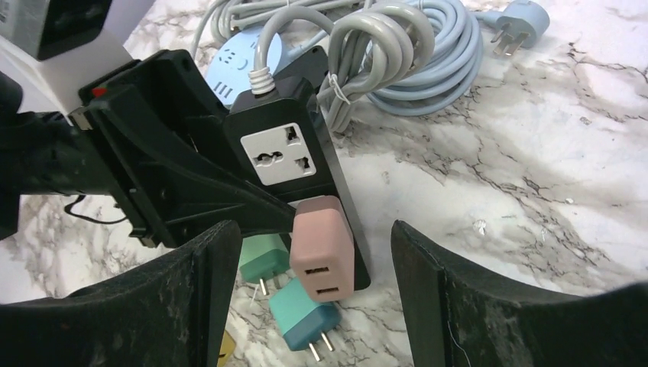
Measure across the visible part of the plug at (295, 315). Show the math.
Physical span ≈ 5.6 cm
Edges: (271, 298), (328, 338)
Span in pixels = √((328 − 271)² + (338 − 298)²) = 70 px
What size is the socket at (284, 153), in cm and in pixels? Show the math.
Physical span ≈ 3.4 cm
Edges: (251, 163), (307, 147)
Span in pixels = √((307 − 251)² + (163 − 147)²) = 58 px
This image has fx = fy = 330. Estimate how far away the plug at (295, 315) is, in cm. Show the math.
Distance = focal length × physical span / span in pixels = 330 × 5.6 / 70 = 26.4 cm
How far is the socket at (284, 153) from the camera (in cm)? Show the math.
Distance = focal length × physical span / span in pixels = 330 × 3.4 / 58 = 19.3 cm
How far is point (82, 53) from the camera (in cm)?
16.5
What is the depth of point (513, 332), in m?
0.052
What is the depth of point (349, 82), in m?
0.204
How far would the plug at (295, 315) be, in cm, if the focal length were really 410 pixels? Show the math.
Distance = focal length × physical span / span in pixels = 410 × 5.6 / 70 = 32.8 cm
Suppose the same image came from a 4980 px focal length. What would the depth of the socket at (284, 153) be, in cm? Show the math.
Distance = focal length × physical span / span in pixels = 4980 × 3.4 / 58 = 291.9 cm
